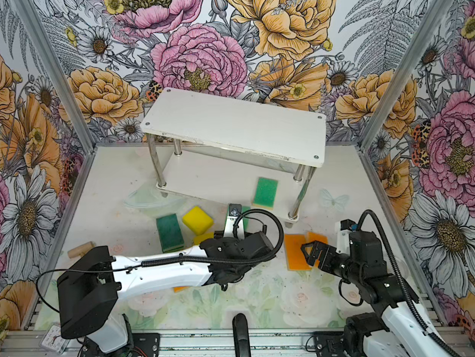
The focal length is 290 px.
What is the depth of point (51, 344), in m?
0.745
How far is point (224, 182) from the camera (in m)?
1.036
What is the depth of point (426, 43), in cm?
91.8
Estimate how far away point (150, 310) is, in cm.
81.7
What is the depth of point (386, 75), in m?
1.047
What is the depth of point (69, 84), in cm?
106.5
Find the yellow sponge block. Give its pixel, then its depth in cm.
(200, 222), 99.2 cm
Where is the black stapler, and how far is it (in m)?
(240, 322), 0.764 m
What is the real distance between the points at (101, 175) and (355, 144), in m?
1.099
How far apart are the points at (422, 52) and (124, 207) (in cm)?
113.4
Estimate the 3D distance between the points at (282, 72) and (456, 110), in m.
0.528
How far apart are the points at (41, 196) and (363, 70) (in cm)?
118.9
